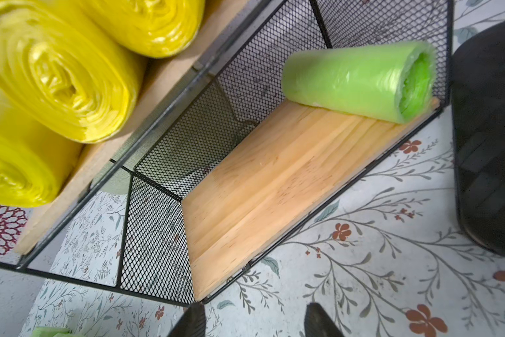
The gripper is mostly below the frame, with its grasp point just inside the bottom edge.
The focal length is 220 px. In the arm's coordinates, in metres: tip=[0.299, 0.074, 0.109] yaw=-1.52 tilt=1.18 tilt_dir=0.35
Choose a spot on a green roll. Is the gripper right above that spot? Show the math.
Green roll: at (374, 80)
Going straight down, the gripper lands at: (335, 335)
Gap right in the image ≈ 0.084 m
Gap up in the image ≈ 0.147 m
Image right, in the arm's axes = (cos(yaw), sin(yaw)) = (cos(-1.52), sin(-1.52)) = (0.051, -0.999)
Image up, in the arm's axes = (-sin(yaw), cos(yaw)) = (0.999, 0.051)
Move = gap right * image right + gap up * image up = 0.084 * (0.051, -0.999) + 0.147 * (0.999, 0.051) = (0.151, -0.076) m
New position = tip + move = (0.299, 0.074) + (0.151, -0.076) = (0.450, -0.002) m
Distance to move = sqrt(0.151^2 + (-0.076)^2) = 0.169 m
Lined up (within 0.02 m)? 0.169 >= 0.02, so no
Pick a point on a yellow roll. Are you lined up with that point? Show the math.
Yellow roll: at (53, 61)
Going straight down, the gripper lands at: (335, 335)
Gap right in the image ≈ -0.025 m
Gap up in the image ≈ 0.072 m
Image right, in the arm's axes = (cos(yaw), sin(yaw)) = (cos(-1.52), sin(-1.52)) = (0.051, -0.999)
Image up, in the arm's axes = (-sin(yaw), cos(yaw)) = (0.999, 0.051)
Move = gap right * image right + gap up * image up = -0.025 * (0.051, -0.999) + 0.072 * (0.999, 0.051) = (0.071, 0.029) m
New position = tip + move = (0.299, 0.074) + (0.071, 0.029) = (0.370, 0.103) m
Distance to move = sqrt(0.071^2 + 0.029^2) = 0.077 m
Lined up (within 0.02 m)? 0.077 >= 0.02, so no
